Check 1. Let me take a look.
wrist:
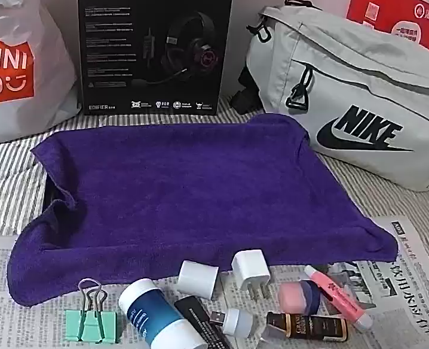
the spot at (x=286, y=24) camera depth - 0.482 meters
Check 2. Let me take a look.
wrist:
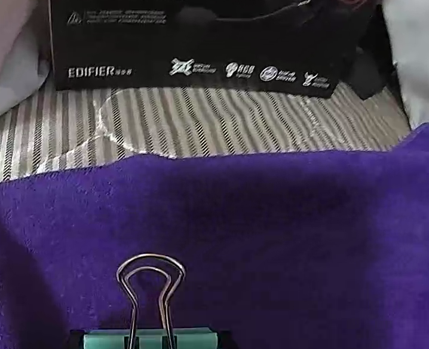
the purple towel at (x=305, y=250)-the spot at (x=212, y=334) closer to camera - The spot at (x=212, y=334)
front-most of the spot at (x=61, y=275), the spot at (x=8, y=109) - The spot at (x=61, y=275)
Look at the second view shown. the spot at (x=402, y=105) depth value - 0.328 meters
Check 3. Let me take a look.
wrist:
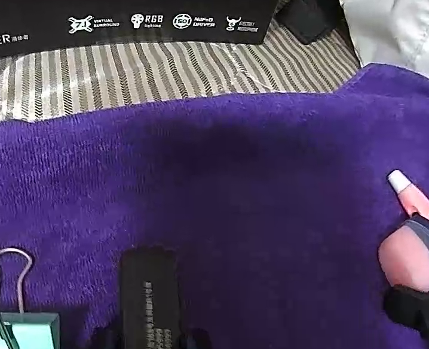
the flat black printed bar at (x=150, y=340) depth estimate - 0.107 meters
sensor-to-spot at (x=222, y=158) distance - 0.159 meters
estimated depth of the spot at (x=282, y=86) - 0.235 meters
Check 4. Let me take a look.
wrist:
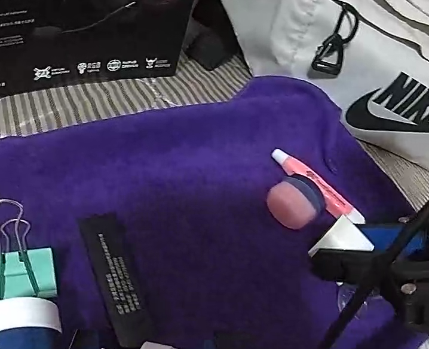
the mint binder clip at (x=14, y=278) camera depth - 0.155 meters
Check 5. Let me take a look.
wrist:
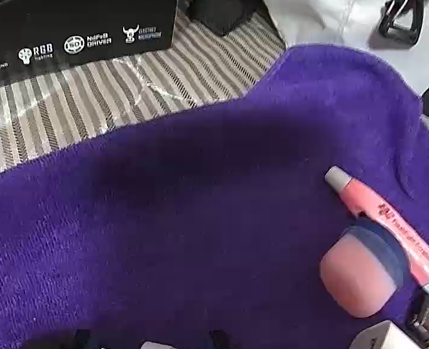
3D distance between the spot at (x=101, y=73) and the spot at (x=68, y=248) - 0.121 meters
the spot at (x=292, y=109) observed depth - 0.168 meters
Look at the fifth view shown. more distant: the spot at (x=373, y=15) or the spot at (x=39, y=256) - The spot at (x=373, y=15)
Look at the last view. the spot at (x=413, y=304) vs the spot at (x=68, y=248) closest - The spot at (x=68, y=248)
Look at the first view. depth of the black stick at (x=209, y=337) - 0.268 meters
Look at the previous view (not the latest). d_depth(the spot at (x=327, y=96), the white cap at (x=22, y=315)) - 0.201 meters
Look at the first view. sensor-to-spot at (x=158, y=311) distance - 0.257 meters
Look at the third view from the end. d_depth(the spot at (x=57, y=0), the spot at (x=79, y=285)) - 0.056 meters
